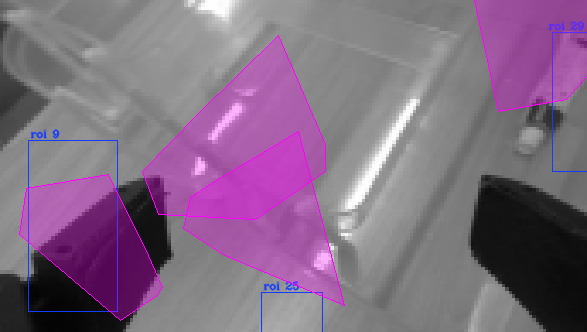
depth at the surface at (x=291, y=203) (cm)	29.3
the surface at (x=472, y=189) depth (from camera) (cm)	27.2
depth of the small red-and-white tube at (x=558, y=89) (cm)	28.1
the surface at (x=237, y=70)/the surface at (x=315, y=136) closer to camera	surface at (x=315, y=136)
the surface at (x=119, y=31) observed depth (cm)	41.7
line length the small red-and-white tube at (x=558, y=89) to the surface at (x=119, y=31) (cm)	46.8
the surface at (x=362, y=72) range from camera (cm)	34.1
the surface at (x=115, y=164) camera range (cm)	33.8
